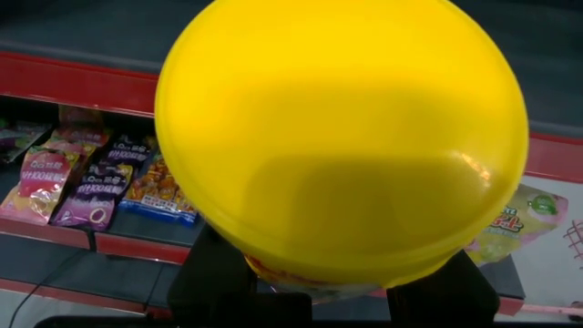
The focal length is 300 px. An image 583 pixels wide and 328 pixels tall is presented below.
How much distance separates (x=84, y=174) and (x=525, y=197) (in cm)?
87.8

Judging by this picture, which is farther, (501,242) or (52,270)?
(52,270)

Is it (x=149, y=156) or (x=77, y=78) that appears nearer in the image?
(x=77, y=78)

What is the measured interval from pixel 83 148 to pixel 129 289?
45.7 cm

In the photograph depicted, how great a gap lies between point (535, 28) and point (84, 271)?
119.6 cm

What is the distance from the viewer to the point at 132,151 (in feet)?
2.33

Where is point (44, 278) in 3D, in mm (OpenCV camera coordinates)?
(-732, 333, 899)

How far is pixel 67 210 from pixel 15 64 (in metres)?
0.44

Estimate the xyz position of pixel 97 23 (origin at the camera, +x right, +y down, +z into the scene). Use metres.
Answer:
(-0.202, -0.151, 0.316)

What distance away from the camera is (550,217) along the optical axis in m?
0.51

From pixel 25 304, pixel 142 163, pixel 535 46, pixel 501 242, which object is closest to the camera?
pixel 535 46

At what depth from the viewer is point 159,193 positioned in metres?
0.63

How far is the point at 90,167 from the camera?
686 mm

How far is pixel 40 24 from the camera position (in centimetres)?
30.6

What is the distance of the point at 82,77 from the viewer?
271 mm

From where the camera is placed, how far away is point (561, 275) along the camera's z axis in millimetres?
1064

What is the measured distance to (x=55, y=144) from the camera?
0.70 metres

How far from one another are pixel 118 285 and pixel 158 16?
0.85m

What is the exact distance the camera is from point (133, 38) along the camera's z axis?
302 millimetres

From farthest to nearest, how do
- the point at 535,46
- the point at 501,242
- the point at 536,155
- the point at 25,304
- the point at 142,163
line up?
the point at 25,304 → the point at 142,163 → the point at 501,242 → the point at 535,46 → the point at 536,155

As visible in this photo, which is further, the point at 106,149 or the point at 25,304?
the point at 25,304

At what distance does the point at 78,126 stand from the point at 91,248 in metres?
0.32

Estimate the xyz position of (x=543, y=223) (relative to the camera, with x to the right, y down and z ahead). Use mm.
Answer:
(432, 98, 515)
